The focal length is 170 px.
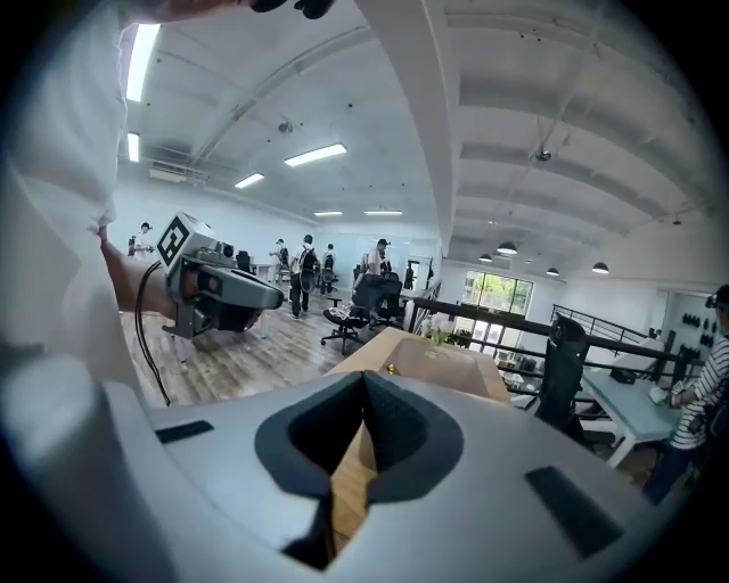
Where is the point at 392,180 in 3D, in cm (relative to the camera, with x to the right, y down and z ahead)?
(77.7, -297.0, 420.3)

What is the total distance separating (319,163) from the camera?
145.25 inches

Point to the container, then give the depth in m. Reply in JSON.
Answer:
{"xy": [439, 370], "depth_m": 0.532}

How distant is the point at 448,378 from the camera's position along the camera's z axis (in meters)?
0.512

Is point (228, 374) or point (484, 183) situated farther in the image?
point (484, 183)

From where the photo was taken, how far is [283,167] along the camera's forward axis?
12.674 ft

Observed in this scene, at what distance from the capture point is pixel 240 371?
4.737 ft

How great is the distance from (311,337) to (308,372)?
2.870 ft

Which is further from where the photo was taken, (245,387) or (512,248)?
(512,248)

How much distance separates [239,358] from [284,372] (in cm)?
59.4

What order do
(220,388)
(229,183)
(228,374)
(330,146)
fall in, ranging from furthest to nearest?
(229,183) → (330,146) → (228,374) → (220,388)

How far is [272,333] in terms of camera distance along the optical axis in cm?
240.9

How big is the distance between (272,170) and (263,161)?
0.485m

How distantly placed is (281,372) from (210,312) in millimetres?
1775

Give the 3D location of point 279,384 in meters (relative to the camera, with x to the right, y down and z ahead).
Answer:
(-0.816, 0.924, 1.439)

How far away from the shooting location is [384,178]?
416.3cm

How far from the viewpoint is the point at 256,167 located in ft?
12.307

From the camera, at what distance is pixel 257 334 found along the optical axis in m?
2.280
